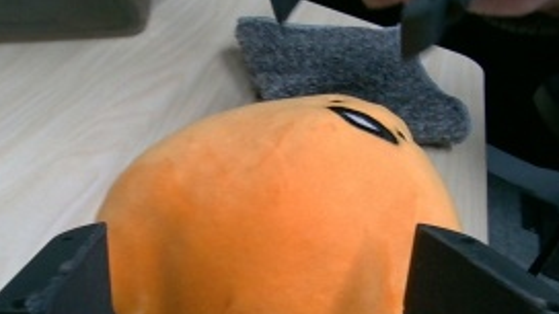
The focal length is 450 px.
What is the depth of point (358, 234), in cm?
12.3
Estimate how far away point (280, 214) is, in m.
0.119
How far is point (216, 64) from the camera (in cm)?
35.6
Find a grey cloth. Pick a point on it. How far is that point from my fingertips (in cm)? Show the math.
Where the fingertips would meet: at (257, 251), depth: about 11.4 cm
Grey cloth: at (305, 60), depth: about 34.7 cm
Ahead = object depth - fingertip depth = 34.7 - 11.4 = 23.3 cm
Right of the fingertips: about 5.7 cm
Down from the fingertips: about -13.4 cm
Total distance = sqrt(ahead^2 + right^2 + down^2) = sqrt(23.3^2 + 5.7^2 + (-13.4)^2) = 27.5 cm
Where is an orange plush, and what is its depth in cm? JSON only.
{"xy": [264, 212], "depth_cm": 11.9}
